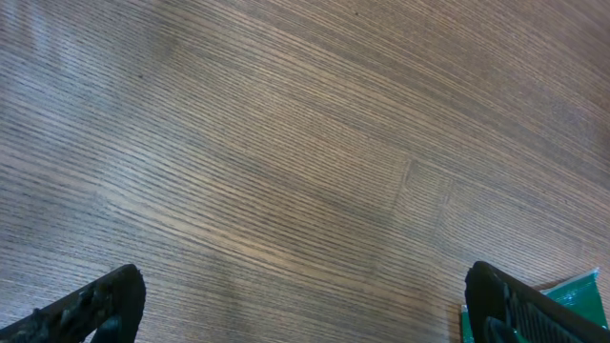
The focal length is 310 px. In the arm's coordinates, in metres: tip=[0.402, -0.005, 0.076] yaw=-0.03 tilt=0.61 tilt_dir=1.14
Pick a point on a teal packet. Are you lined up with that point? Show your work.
Teal packet: at (575, 293)
Where the gripper would land if lowered straight down: (263, 243)
Error right in the picture ≈ 0.250 m
Error up in the picture ≈ -0.047 m
Picture right, in the arm's axes = (cos(yaw), sin(yaw)) = (cos(-0.03), sin(-0.03)) = (1.000, -0.030)
Picture up, in the arm's axes = (-sin(yaw), cos(yaw)) = (0.030, 1.000)
Move = error right × picture right + error up × picture up = 0.250 × (1.000, -0.030) + (-0.047) × (0.030, 1.000) = (0.249, -0.054) m
New position = tip + move = (0.402, -0.005) + (0.249, -0.054) = (0.651, -0.059) m
Length of the move = √(0.249² + (-0.054)²) = 0.255 m
Lined up (within 0.02 m)? 0.255 ≥ 0.02, so no
